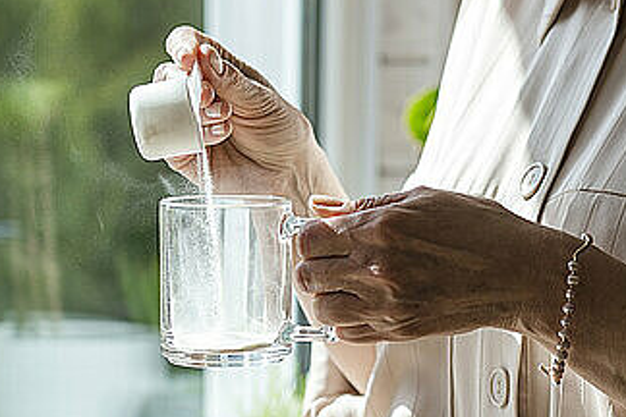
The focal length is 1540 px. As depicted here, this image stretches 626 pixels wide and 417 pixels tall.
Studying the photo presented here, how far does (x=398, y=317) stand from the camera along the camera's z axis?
1077 mm

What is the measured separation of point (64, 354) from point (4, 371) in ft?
0.27

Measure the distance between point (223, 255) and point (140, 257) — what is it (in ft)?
2.57

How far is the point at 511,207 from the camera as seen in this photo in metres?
1.29

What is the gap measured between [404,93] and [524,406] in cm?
85

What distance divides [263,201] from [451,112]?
36 centimetres

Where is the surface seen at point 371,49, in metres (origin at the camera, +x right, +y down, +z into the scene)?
(0.08, -0.22, 2.11)

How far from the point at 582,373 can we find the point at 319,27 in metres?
1.09

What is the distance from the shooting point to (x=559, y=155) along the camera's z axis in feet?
4.14

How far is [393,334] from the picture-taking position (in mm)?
1092

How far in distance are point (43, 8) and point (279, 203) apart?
793 mm

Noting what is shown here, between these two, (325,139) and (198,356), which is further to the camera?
(325,139)

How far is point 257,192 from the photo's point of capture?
1.43 m

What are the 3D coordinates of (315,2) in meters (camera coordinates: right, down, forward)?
(0.00, -0.28, 2.11)

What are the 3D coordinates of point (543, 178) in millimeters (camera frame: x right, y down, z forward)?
(189, -25, 1264)

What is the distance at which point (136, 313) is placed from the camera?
196 centimetres

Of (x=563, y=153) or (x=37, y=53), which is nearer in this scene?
(x=563, y=153)

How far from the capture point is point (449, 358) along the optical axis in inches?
54.5

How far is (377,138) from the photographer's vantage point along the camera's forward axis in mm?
2104

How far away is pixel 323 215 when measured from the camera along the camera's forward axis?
3.79 ft

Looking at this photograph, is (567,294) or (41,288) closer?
(567,294)
